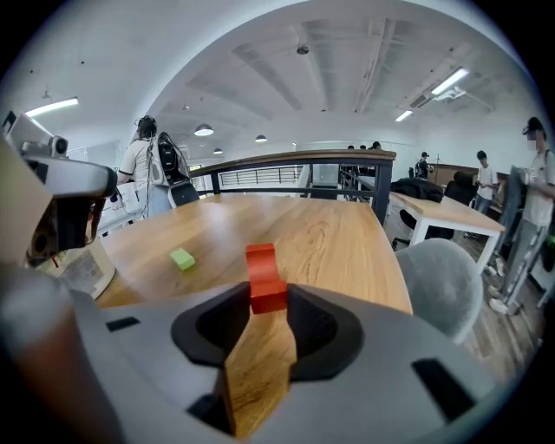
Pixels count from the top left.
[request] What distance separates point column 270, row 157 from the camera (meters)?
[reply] 0.785m.
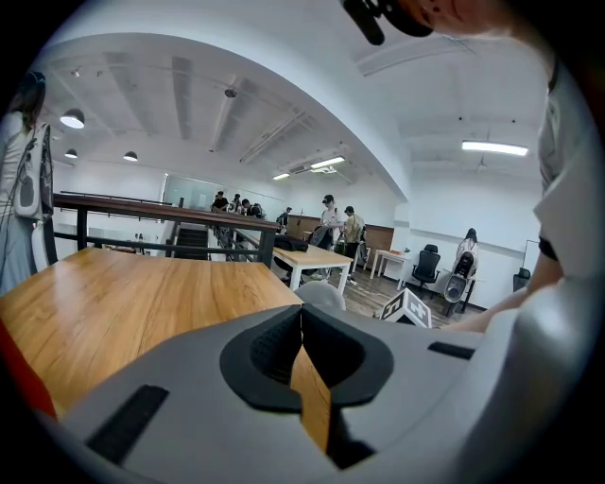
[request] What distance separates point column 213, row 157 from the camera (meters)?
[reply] 4.723m.
